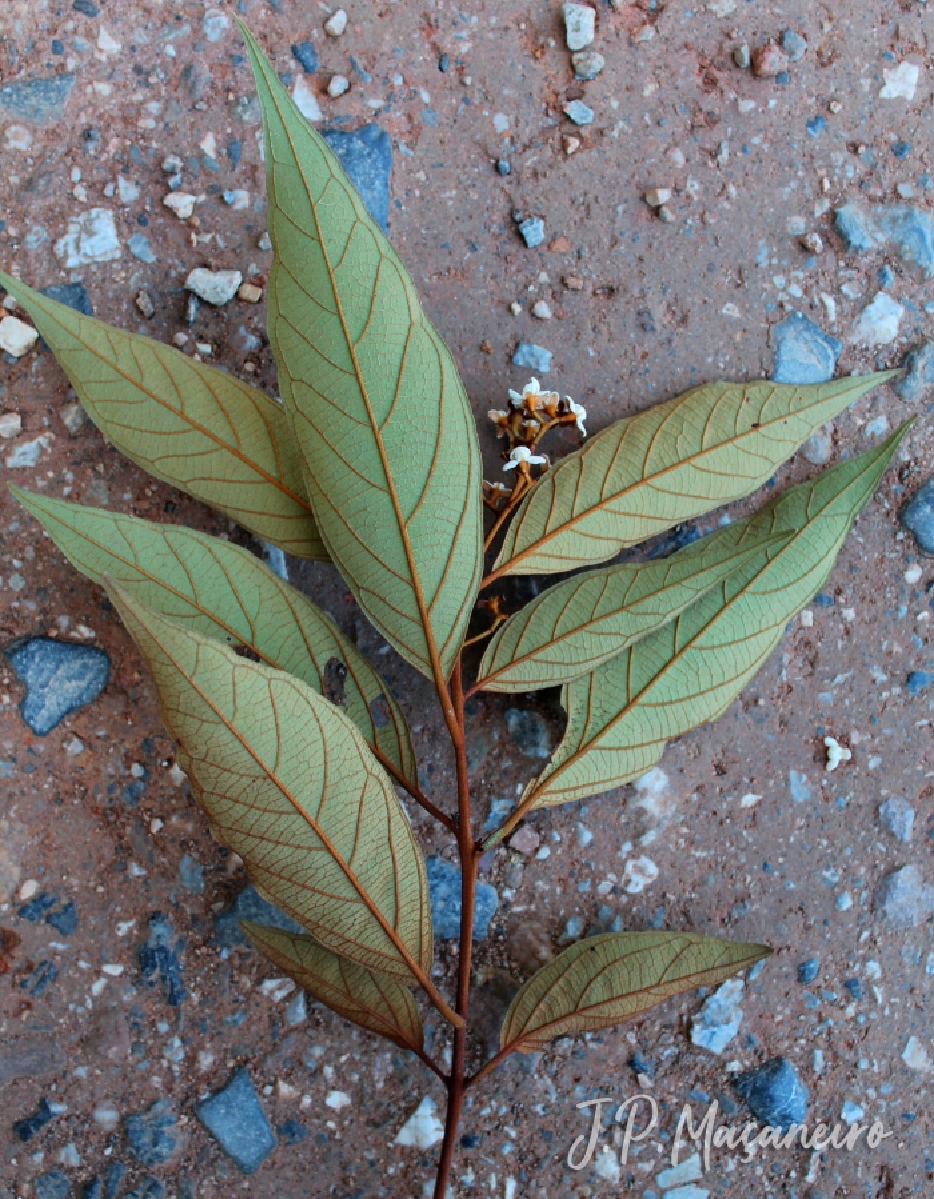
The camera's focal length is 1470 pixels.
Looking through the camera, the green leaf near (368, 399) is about 21 centimeters away.
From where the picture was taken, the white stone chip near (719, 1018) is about 26 centimeters away.
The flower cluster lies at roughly 25 centimeters from the camera.
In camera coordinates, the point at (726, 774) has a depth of 26 centimeters.
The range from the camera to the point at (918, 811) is 27 centimeters.
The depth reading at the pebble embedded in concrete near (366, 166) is 26 centimeters.
